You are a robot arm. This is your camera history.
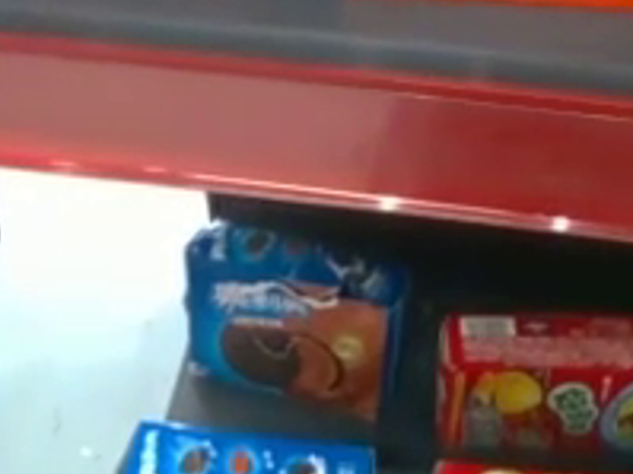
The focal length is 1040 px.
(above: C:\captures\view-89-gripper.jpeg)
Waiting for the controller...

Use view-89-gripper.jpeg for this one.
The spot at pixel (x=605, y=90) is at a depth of 29.2 cm.
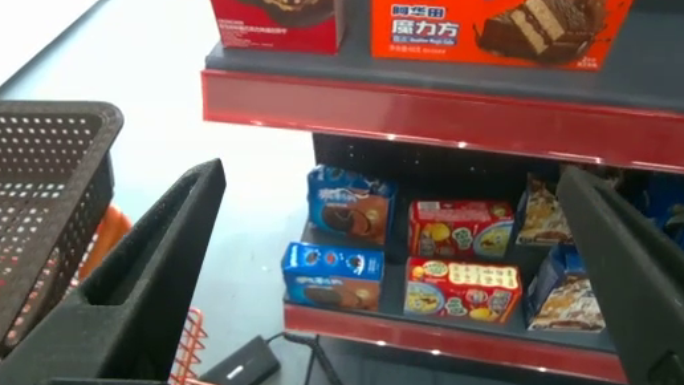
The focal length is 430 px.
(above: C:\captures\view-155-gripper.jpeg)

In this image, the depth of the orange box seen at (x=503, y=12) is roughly 30.1 cm.
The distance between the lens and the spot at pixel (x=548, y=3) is 29.0 cm.
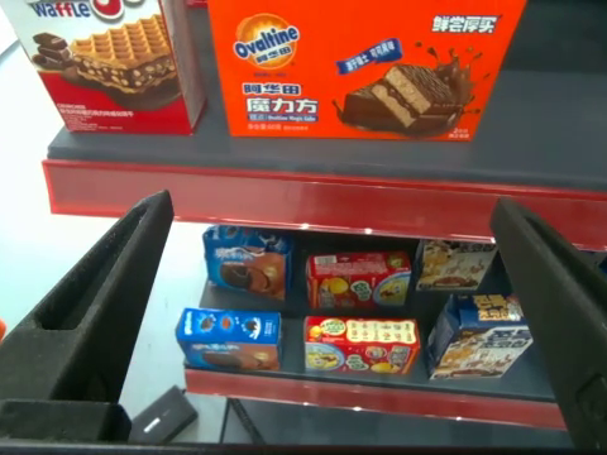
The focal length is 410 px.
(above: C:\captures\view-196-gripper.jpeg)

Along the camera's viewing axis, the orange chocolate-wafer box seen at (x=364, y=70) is 25.6 cm out.
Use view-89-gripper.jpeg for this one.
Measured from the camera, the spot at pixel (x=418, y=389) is 69.4 cm away.
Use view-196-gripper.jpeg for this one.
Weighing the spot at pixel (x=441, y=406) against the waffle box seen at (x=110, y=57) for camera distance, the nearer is the waffle box seen at (x=110, y=57).
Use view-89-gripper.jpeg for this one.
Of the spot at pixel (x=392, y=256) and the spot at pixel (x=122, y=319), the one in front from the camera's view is the spot at pixel (x=392, y=256).
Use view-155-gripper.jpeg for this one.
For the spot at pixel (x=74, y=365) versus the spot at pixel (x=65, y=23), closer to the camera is the spot at pixel (x=74, y=365).
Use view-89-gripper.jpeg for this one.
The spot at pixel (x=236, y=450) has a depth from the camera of 57.6 cm.
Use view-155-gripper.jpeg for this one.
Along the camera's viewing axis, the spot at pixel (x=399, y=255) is 70.3 cm out.
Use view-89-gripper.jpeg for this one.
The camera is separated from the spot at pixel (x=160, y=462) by 57.5 cm.
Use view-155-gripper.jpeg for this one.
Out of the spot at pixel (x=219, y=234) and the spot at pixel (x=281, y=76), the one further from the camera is the spot at pixel (x=219, y=234).
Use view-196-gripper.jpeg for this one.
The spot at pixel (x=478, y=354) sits 54.1 cm from the camera.
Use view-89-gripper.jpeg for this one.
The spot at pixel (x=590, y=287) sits 68.6 cm from the camera.
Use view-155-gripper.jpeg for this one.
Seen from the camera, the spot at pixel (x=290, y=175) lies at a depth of 166.9 cm.
